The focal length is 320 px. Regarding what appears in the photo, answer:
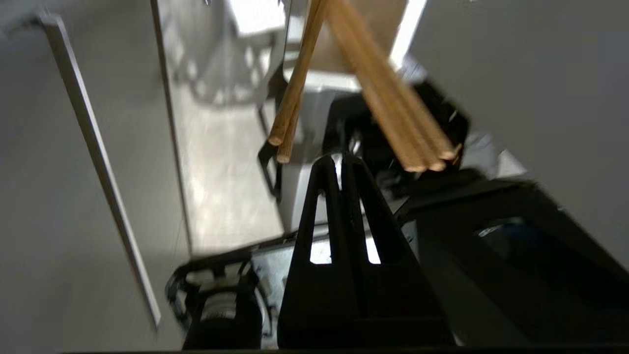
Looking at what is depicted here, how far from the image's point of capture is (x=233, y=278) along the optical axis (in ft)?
1.290

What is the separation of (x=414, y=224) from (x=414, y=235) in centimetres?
1.6

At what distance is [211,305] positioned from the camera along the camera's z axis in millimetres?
368

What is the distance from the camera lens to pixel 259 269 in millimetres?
394

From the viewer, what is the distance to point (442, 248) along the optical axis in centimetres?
36.0

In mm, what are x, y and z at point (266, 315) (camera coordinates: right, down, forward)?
(-60, 173, 412)

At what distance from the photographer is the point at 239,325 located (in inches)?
13.78

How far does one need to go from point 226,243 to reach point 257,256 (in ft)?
2.481

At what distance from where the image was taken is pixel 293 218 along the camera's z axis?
73.4 centimetres

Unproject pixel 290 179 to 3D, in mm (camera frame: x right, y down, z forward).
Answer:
(-46, -3, 665)

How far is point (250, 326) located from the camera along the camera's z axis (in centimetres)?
36.0

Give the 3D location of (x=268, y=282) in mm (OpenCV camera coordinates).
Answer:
(-56, 128, 403)

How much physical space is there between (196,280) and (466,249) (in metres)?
0.318

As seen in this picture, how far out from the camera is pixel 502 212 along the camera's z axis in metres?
0.382

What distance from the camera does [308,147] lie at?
0.620 m
